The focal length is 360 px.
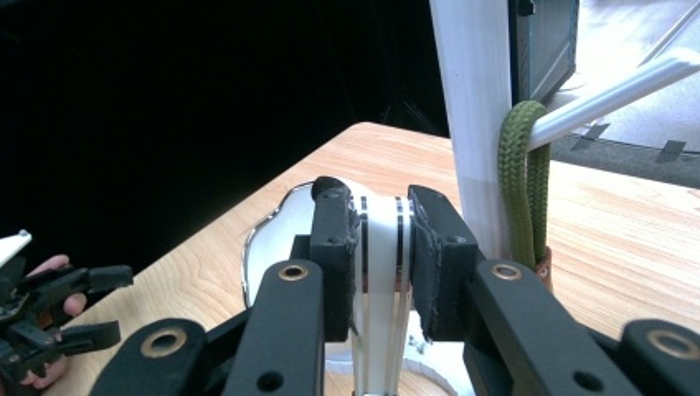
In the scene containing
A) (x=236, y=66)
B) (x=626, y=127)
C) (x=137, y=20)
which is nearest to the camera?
(x=137, y=20)

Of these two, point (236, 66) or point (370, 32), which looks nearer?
point (236, 66)

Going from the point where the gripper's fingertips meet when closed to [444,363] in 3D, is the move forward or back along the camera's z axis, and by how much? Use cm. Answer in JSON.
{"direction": "forward", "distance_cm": 13.1}

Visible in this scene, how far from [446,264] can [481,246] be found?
0.07 metres

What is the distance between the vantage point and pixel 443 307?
0.08 meters

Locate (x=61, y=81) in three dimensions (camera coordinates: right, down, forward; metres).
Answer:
(-0.590, -0.238, 0.731)

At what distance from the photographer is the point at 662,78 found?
7.9 cm

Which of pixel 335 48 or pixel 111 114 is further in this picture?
pixel 335 48

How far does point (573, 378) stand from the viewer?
0.05 metres

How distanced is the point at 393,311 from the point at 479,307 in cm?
3.1

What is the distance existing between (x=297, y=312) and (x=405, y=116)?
149.6 centimetres

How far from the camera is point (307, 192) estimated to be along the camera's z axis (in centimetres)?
29.3

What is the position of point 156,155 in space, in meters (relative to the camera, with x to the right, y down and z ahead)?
(-0.488, -0.105, 0.902)

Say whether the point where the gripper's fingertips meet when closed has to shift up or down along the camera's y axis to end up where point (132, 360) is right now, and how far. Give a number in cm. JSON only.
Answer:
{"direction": "down", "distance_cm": 1.8}

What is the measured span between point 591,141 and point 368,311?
5.135 feet

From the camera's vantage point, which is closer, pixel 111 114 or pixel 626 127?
pixel 111 114

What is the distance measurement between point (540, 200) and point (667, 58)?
0.06m

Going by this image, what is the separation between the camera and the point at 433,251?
7.8 cm

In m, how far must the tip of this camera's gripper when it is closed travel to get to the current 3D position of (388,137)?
0.44

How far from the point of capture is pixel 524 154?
10.6 cm

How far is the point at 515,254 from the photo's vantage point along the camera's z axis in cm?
13.4

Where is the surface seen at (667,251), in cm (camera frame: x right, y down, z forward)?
(24.2, 4.1, 27.0)

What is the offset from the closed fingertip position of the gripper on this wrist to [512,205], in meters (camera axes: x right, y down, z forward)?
(0.045, -0.004, 0.005)

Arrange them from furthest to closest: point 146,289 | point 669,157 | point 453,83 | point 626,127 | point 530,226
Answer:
point 626,127 → point 669,157 → point 146,289 → point 530,226 → point 453,83

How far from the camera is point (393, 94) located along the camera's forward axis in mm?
1421

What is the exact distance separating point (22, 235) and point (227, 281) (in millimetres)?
189

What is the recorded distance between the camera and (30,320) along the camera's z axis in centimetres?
31.8
